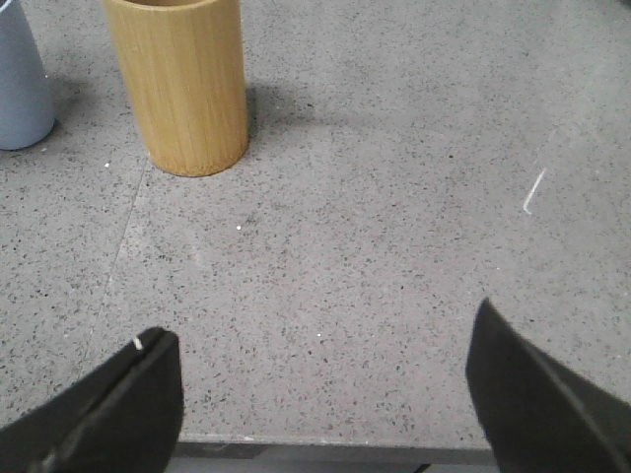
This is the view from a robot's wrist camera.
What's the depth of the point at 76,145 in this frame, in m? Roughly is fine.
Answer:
0.38
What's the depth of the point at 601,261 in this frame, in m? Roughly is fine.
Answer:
0.33
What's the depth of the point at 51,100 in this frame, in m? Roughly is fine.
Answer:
0.38
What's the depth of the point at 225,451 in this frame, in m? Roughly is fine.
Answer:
0.26
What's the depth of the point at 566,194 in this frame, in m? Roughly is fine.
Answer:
0.37
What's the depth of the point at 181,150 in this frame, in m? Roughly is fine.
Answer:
0.34
